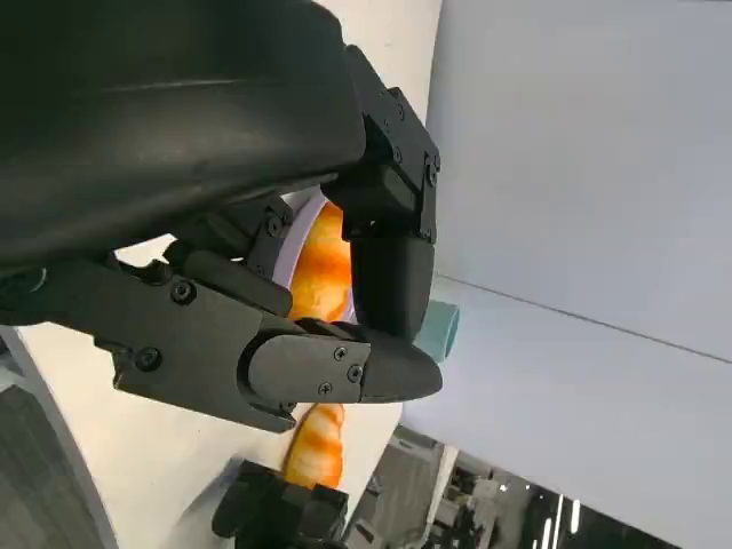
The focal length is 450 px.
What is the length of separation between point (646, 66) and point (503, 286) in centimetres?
32.3

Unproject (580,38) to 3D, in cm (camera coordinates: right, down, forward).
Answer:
(21.1, -24.2, 45.2)

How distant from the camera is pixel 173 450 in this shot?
0.287 metres

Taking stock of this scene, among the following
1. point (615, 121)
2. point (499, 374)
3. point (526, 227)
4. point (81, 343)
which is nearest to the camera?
point (81, 343)

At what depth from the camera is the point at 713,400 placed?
1.829 feet

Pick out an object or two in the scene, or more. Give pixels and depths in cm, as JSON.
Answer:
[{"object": "plated bread", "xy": [325, 269], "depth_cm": 35.4}]

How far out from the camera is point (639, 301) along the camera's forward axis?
21.73 inches

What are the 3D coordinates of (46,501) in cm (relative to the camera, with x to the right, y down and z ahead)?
(-77.2, 53.7, 105.6)

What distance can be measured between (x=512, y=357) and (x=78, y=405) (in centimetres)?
61.9

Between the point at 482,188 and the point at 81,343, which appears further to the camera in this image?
the point at 482,188

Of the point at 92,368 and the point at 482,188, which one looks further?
the point at 482,188

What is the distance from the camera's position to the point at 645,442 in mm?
643

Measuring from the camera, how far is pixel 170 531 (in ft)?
1.011

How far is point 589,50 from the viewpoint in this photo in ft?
1.486

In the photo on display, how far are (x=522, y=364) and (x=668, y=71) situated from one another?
43.9 centimetres

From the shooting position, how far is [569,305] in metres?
0.613

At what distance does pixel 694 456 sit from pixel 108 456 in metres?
0.708

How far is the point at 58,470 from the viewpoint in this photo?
1068 millimetres
